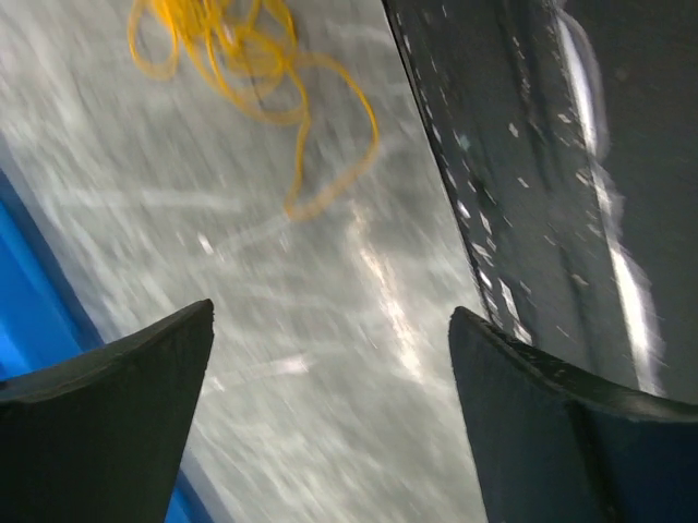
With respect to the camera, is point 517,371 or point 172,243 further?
point 172,243

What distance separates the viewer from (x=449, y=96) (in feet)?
0.64

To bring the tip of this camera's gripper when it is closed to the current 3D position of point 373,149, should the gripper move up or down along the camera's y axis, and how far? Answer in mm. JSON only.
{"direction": "up", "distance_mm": 74}

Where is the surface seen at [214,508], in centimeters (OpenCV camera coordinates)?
(-9.7, 17.8, 30.8)

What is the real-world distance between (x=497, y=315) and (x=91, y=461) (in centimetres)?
19.2

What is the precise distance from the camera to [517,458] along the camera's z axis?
90mm

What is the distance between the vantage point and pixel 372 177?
0.21 metres

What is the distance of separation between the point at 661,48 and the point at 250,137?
0.604 feet

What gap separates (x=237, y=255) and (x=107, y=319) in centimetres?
10.5

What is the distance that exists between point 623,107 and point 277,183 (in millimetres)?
162

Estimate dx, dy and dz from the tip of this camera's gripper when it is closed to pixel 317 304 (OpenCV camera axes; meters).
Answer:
(-0.011, 0.005, 0.091)

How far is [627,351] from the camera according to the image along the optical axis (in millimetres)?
215

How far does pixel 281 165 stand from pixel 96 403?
0.16 metres

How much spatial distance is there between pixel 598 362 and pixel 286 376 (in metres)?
0.17

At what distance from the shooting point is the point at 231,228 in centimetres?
23.5

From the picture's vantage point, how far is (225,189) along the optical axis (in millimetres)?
228

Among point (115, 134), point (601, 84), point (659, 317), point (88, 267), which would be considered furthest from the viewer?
point (88, 267)

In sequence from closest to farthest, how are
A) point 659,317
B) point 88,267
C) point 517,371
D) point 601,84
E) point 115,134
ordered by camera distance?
point 517,371
point 601,84
point 659,317
point 115,134
point 88,267

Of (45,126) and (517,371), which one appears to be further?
(45,126)

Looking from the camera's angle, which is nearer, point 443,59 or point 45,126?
point 443,59

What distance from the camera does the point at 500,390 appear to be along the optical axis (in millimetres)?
100

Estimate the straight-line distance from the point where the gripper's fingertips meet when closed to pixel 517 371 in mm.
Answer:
73

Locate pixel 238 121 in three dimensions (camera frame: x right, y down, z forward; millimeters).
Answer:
(-55, -72, 216)

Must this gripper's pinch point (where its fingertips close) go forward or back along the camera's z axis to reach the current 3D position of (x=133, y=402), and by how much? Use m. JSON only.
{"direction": "back", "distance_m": 0.054}

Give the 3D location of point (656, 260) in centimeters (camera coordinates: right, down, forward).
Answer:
(14.4, -0.2, 19.7)

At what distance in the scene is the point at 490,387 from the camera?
4.20 inches

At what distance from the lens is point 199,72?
211mm
